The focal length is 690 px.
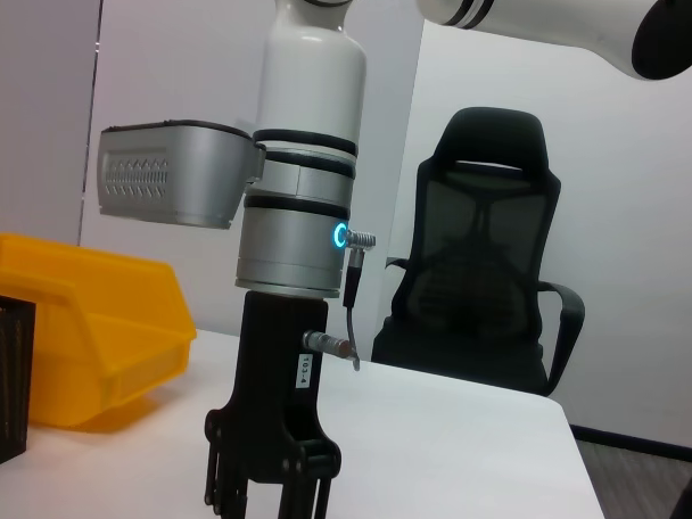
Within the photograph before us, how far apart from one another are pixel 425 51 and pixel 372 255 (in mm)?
1693

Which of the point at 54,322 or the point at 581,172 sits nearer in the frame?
the point at 54,322

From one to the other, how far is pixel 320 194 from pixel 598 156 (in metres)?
2.254

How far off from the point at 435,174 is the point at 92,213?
1.520m

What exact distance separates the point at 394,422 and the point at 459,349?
5.001 ft

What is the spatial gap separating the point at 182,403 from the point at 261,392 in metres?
0.306

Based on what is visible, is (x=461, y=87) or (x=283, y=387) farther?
(x=461, y=87)

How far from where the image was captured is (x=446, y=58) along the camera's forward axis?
240.3cm

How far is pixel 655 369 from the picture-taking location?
2.510 meters

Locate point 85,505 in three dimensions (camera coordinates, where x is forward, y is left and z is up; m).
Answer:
(0.437, 0.163, -0.155)

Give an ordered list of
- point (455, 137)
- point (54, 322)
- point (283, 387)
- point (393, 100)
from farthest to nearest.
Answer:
point (455, 137) → point (393, 100) → point (54, 322) → point (283, 387)

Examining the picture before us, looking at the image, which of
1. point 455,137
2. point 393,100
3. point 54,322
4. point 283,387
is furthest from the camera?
point 455,137

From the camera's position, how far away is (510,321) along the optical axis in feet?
7.243

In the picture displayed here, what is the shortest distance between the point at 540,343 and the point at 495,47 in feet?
3.401

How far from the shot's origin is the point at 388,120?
33.73 inches

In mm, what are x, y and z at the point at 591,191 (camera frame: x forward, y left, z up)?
(2420, -847, 234)

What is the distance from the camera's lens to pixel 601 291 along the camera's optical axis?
8.117ft

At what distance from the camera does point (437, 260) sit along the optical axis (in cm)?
225.0

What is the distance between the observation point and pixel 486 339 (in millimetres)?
2254

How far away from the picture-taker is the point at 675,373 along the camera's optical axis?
2.506 meters

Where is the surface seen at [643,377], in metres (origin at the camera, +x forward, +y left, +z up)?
(2.522, -1.069, -0.424)

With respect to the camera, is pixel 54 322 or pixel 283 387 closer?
pixel 283 387

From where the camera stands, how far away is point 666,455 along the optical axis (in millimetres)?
2573
